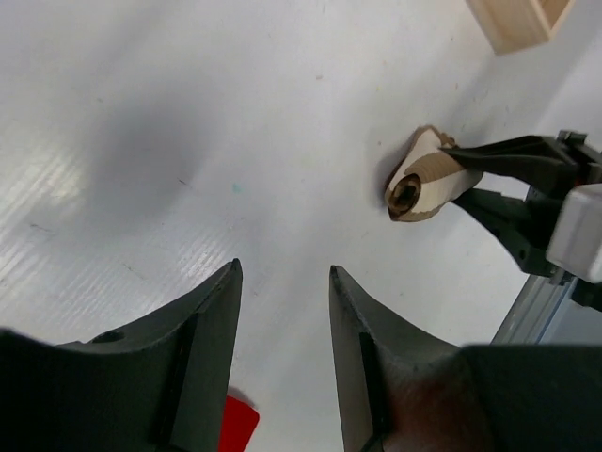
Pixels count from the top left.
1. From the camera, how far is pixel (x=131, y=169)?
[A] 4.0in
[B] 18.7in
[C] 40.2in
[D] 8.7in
D
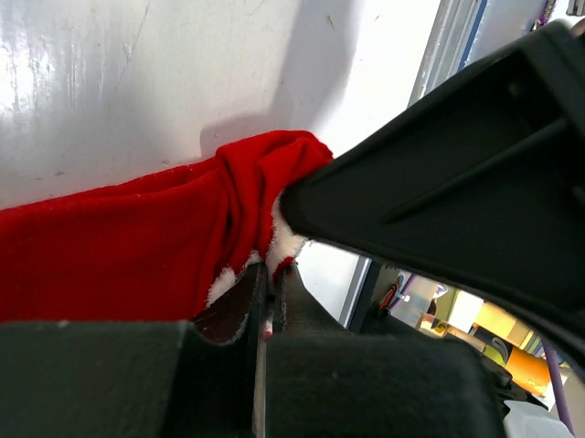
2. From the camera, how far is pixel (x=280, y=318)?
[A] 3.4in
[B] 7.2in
A
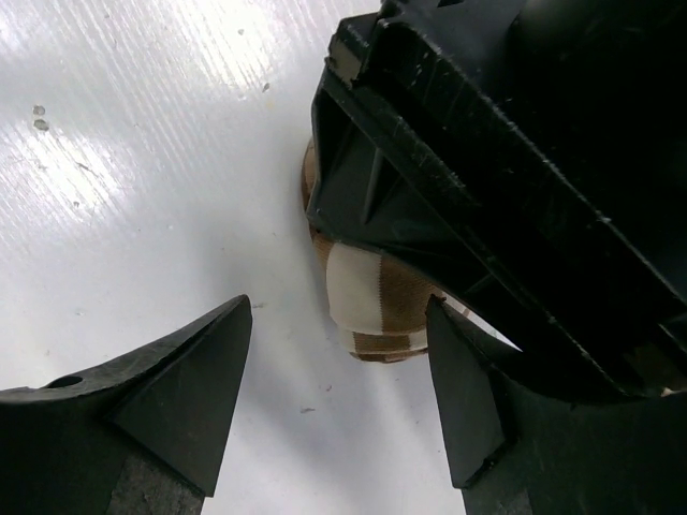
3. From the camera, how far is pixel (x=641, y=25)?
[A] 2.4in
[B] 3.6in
A
